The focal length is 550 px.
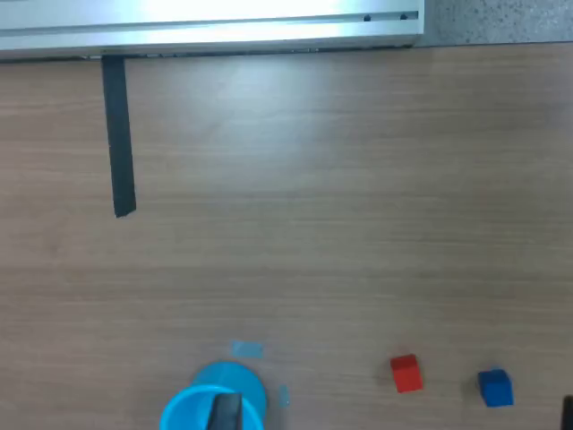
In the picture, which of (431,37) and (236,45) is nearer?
(236,45)

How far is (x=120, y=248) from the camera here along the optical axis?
574 millimetres

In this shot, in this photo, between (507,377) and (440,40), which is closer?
(507,377)

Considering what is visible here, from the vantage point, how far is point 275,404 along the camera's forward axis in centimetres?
58.3

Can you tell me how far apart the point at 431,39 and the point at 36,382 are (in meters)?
0.993

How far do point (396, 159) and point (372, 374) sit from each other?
0.729ft

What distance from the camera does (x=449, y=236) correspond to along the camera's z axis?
0.534 metres

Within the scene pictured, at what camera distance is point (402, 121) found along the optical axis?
0.521 m

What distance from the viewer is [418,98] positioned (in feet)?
1.693

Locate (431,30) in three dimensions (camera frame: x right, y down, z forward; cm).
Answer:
(31.0, -39.9, 117.9)

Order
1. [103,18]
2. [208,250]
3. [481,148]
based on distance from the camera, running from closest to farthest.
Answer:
[103,18] → [481,148] → [208,250]

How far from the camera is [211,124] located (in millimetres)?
542

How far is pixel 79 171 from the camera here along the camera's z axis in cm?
56.5

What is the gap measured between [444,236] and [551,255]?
0.331 feet

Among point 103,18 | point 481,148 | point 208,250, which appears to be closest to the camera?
point 103,18

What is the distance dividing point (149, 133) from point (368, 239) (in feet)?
0.797

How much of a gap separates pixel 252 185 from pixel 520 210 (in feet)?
0.848

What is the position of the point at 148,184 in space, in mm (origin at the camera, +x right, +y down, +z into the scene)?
(-140, -33, 559)

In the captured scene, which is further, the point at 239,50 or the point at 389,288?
the point at 389,288

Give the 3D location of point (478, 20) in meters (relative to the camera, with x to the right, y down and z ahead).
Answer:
(0.406, -0.414, 1.165)

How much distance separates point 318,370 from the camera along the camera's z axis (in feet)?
1.874

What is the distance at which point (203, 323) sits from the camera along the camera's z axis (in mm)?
577

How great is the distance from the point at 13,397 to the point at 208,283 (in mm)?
262
